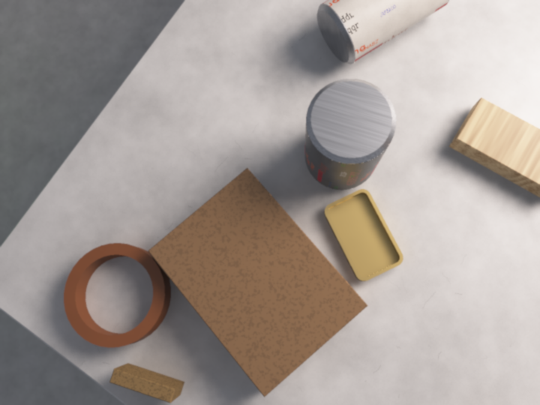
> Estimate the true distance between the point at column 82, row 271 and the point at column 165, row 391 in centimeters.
14 centimeters
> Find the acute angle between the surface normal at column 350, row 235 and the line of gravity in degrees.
0°
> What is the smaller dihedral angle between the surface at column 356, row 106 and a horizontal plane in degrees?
0°
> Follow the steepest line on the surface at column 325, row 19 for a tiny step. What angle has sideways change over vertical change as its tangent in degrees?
0°
